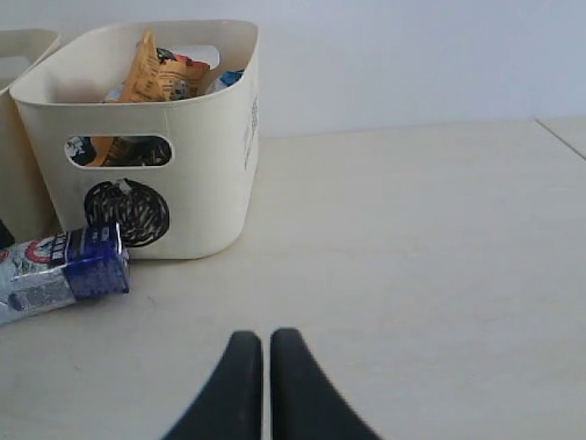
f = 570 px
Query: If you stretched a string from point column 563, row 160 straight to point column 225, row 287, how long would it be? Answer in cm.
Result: 39.6 centimeters
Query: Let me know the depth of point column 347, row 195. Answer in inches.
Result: 22.5 inches
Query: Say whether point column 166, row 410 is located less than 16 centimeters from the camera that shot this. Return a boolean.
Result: False
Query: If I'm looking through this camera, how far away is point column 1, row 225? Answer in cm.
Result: 40.0 centimeters
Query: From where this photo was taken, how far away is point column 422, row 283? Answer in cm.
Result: 44.8 centimeters
